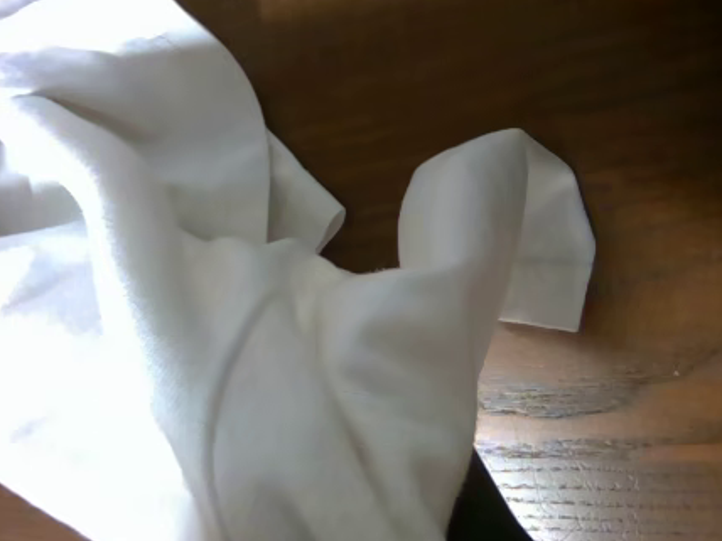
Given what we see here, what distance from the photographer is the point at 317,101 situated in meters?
0.193

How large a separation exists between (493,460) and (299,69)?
0.150m

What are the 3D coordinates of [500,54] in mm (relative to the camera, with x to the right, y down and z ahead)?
(44, -68, 166)

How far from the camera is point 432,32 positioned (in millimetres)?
174

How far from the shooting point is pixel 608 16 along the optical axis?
152 mm

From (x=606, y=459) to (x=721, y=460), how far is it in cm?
3.3

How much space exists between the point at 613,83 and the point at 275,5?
11.9cm

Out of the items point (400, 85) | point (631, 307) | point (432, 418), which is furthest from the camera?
point (400, 85)

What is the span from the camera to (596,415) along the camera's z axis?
16.5 cm

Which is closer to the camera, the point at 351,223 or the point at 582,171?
the point at 582,171

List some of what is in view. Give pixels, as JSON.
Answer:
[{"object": "cloth", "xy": [137, 295]}]

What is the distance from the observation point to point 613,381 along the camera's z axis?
162 millimetres

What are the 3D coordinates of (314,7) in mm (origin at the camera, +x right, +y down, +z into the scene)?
(-16, -91, 189)

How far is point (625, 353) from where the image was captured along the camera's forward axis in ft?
0.525

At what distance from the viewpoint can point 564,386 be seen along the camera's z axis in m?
0.169

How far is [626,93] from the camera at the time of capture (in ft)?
0.500

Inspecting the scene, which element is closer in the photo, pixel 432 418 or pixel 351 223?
pixel 432 418
